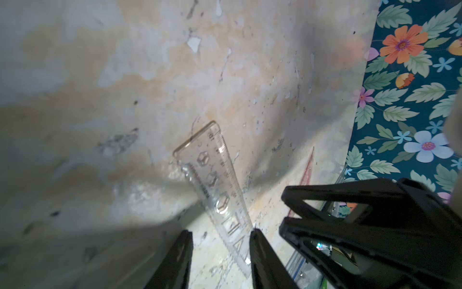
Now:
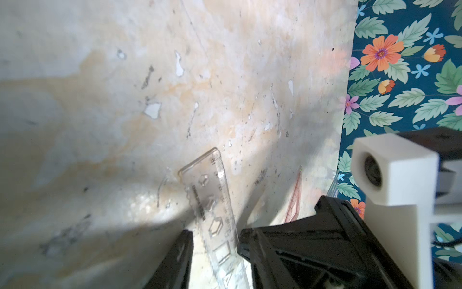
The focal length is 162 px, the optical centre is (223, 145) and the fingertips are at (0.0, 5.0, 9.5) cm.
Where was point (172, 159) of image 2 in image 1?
[205, 99]
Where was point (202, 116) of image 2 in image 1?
[234, 64]
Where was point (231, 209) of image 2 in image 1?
[250, 168]
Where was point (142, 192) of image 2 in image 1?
[179, 122]
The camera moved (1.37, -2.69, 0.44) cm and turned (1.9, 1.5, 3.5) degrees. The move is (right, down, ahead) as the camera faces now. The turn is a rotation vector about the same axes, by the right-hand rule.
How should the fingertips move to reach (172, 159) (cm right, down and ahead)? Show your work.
Same point in image 1: (205, 99)
Lens distortion: small
Without the rotation = (205, 99) rotated by (-1.9, -1.5, -3.5) degrees = (198, 106)
Shift in y = 106 − 159 = -53 px
Pixels from centre = 106 − 145 = -39 px
Depth = (focal length × move down − pixels from centre × move ahead) / shift = (162 × (-2.69) − (-39) × 0.44) / (-53) = (-435.78 − (-17.16)) / (-53) = -418.62 / (-53) = 7.9 cm
Right of the camera = (x − centre x) × depth / focal length = (172 − 223) × 7.9 / 162 = -2.5 cm
Down from the camera = (y − centre y) × depth / focal length = (159 − 145) × 7.9 / 162 = 0.7 cm
From the fingertips = (right, down, depth) − fingertips = (-2.5, 0.7, 7.9) − (0.0, 5.0, 9.5) = (-2.5, -4.3, -1.6) cm
Is that point where the fingertips would close? no
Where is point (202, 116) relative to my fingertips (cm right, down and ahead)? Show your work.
Same point in image 1: (234, 64)
Lens distortion: small
Without the rotation = (234, 64) rotated by (-1.9, -1.5, -3.5) degrees = (225, 70)
Shift in y = 70 − 116 = -46 px
Pixels from centre = 70 − 145 = -75 px
Depth = (focal length × move down − pixels from centre × move ahead) / shift = (162 × (-2.69) − (-75) × 0.44) / (-46) = (-435.78 − (-33)) / (-46) = -402.78 / (-46) = 8.8 cm
Right of the camera = (x − centre x) × depth / focal length = (202 − 223) × 8.8 / 162 = -1.1 cm
Down from the camera = (y − centre y) × depth / focal length = (116 − 145) × 8.8 / 162 = -1.6 cm
From the fingertips = (right, down, depth) − fingertips = (-1.1, -1.6, 8.8) − (0.0, 5.0, 9.5) = (-1.1, -6.6, -0.7) cm
Is that point where the fingertips would close? no
